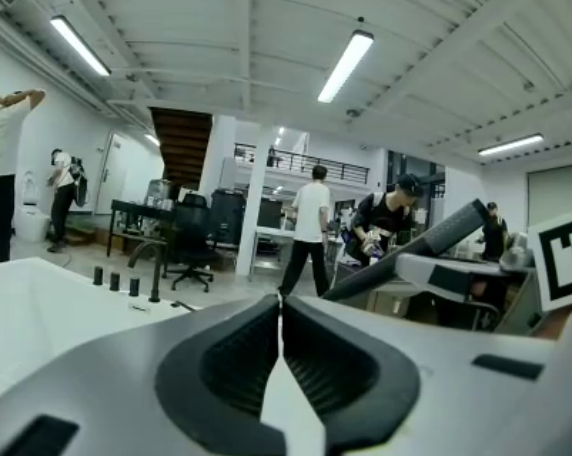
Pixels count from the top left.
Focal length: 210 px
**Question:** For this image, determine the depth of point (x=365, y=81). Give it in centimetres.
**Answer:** About 236.0cm.

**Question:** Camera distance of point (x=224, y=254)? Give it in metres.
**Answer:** Maybe 3.531m.

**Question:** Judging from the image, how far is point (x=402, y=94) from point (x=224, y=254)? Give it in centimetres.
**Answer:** About 352.5cm, straight-line.

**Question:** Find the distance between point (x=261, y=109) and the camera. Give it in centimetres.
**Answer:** It's about 334.8cm away.

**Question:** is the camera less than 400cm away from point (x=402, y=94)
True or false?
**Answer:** True

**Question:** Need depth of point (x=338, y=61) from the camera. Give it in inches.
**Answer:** Roughly 67.0in from the viewpoint.

